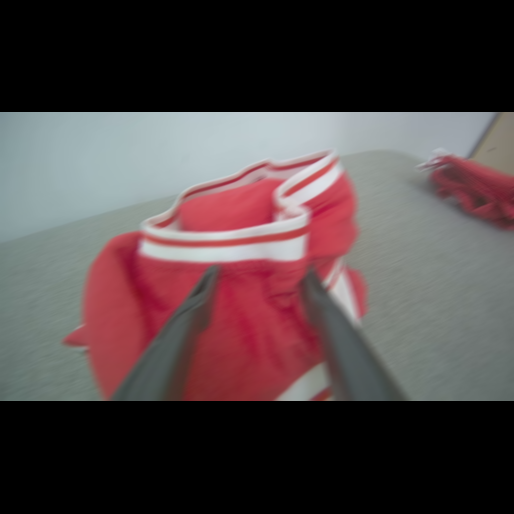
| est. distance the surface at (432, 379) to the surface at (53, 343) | 28 cm |
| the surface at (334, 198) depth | 12 cm |
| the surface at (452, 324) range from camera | 16 cm |
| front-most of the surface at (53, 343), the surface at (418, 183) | the surface at (53, 343) |
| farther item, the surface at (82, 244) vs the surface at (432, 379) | the surface at (82, 244) |
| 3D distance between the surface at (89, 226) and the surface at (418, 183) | 48 cm |
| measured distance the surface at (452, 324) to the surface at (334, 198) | 15 cm |
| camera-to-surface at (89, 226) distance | 23 cm |
